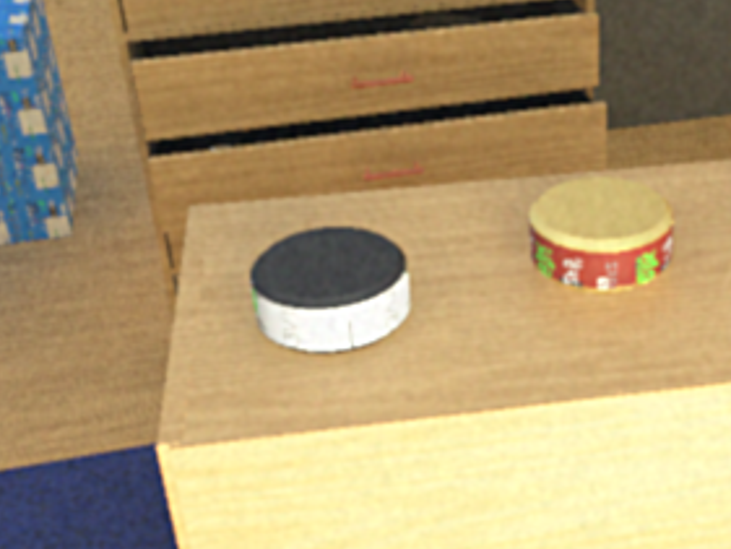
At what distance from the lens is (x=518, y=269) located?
0.788m

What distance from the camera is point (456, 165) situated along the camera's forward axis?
2.348m

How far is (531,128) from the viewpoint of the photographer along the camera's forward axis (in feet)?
7.652

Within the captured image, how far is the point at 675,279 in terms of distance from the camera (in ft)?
2.501

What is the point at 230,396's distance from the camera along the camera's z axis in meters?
0.707
